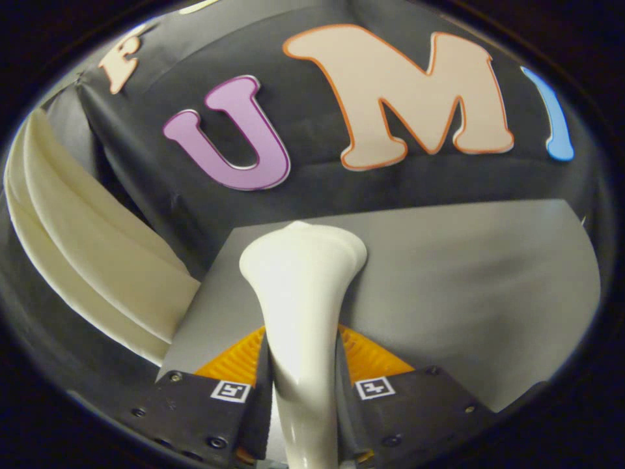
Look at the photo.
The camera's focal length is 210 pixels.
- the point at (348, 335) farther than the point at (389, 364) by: 3.5 cm
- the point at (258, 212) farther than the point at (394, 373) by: 48.0 cm
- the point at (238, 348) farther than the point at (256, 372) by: 2.2 cm
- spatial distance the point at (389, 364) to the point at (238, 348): 8.7 cm
